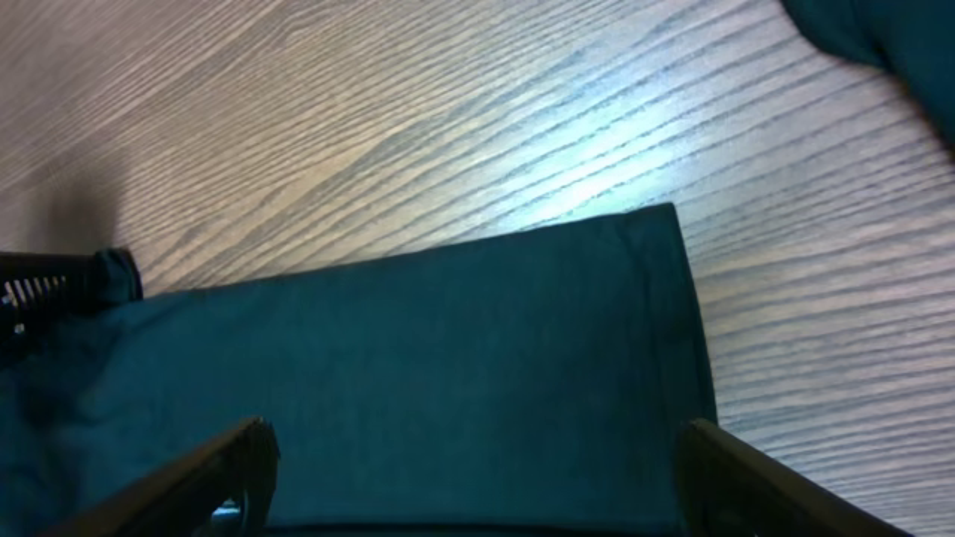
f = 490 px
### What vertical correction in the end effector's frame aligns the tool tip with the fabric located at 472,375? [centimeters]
down 9 cm

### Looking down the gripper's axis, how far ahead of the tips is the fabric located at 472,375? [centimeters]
15 cm

